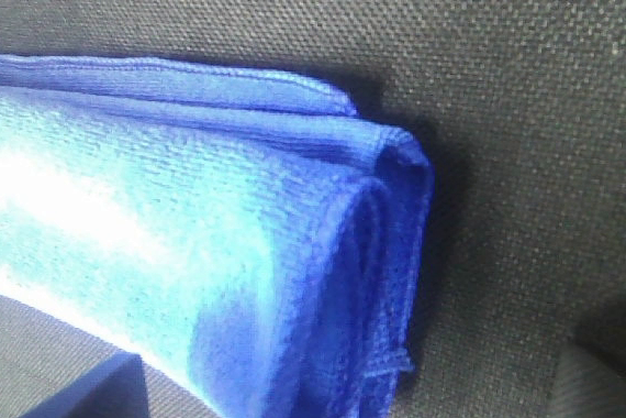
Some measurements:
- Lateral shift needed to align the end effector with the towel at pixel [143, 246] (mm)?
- Left by 45 millimeters.
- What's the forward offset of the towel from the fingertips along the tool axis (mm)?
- 14 millimeters.
